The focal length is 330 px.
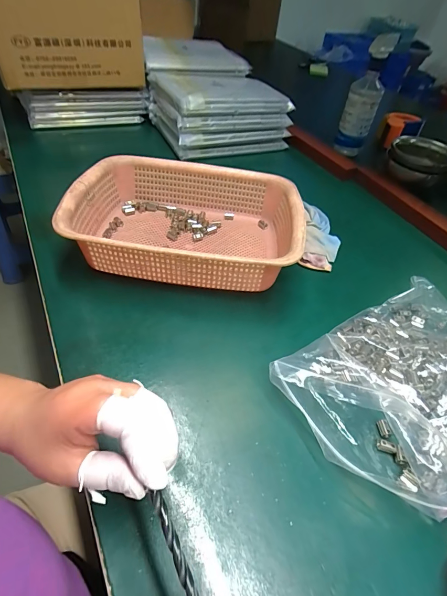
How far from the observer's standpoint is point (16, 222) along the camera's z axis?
54.99 inches

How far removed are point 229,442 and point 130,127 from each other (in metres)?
0.76

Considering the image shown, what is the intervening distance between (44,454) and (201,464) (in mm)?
131

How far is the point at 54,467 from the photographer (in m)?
0.19

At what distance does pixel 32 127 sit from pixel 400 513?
2.855 feet

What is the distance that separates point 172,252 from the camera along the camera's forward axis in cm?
35.5

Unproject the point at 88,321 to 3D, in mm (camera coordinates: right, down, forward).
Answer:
(-153, 27, 373)

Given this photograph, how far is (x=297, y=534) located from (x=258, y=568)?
1.50 inches

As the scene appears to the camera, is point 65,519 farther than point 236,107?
No

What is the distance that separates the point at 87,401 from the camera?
0.634 feet

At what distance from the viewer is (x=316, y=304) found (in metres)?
0.42

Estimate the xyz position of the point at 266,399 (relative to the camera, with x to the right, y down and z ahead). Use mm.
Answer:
(43, 102, 330)

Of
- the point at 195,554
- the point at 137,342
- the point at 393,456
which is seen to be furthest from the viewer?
the point at 137,342

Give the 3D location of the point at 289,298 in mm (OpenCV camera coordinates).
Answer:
(86, 0, 427)

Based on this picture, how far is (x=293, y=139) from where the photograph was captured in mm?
735

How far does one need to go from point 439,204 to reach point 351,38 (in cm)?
208.0

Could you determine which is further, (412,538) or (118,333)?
(118,333)

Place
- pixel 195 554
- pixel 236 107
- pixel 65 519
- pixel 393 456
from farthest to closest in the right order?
pixel 236 107 → pixel 65 519 → pixel 393 456 → pixel 195 554

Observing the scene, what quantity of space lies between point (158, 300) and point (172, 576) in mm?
264

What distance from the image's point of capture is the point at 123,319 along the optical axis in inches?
14.90

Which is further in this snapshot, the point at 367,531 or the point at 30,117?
the point at 30,117

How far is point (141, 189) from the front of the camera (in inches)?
20.71

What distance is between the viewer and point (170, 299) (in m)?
0.41
